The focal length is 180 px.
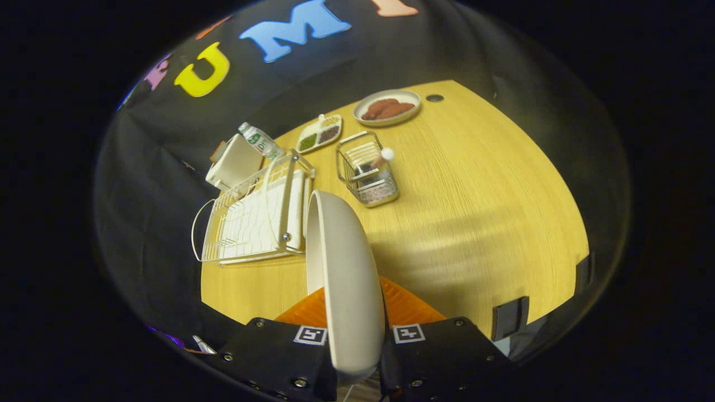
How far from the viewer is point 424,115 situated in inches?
14.77

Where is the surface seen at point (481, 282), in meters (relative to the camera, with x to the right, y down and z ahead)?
(0.162, 0.116, 0.191)

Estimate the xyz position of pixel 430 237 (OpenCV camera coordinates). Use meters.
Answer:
(0.101, 0.049, 0.252)

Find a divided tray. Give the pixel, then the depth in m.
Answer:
[319, 134], 0.497 m

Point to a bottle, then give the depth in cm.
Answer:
(261, 140), 45.5 cm

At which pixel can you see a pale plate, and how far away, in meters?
(344,279), 0.080 meters

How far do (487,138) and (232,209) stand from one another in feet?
2.523

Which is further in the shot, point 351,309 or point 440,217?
point 440,217

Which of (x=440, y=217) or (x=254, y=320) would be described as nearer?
(x=254, y=320)

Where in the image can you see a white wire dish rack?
(252, 218)

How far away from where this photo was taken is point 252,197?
489 mm

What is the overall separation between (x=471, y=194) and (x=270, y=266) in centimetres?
43.1

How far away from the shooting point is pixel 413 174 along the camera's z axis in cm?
31.4

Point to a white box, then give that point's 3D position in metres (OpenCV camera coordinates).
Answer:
(234,162), at (-0.397, -0.163, 0.454)

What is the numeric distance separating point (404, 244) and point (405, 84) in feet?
2.220

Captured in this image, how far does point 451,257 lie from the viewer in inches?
8.90

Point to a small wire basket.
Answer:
(367, 171)

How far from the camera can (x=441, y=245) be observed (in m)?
0.240

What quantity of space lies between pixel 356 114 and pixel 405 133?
0.185 metres

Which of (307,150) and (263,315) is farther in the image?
(307,150)

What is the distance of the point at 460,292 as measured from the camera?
0.198m

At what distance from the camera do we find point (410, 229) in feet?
0.894

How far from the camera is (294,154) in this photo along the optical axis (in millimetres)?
366
